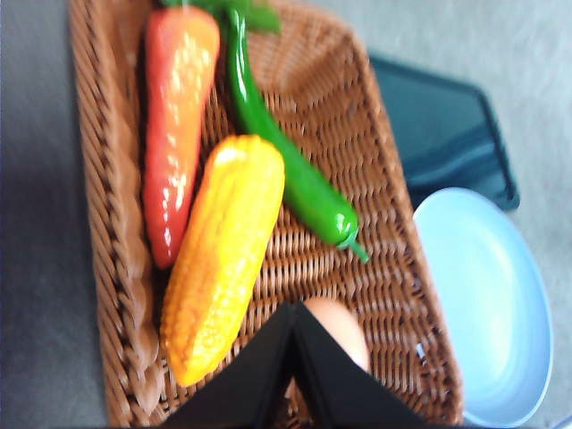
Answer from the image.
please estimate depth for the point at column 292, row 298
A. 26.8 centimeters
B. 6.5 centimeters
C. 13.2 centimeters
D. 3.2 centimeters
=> A
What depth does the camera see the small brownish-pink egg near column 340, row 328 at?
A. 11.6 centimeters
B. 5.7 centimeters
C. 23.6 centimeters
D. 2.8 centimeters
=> C
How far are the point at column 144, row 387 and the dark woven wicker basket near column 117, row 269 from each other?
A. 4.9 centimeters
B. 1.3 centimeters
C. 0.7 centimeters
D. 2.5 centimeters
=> A
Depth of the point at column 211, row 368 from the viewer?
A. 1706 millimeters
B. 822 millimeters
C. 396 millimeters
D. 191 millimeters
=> D
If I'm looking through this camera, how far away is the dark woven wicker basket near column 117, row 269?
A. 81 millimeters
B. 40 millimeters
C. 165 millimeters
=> C
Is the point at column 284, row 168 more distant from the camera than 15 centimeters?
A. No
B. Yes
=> B
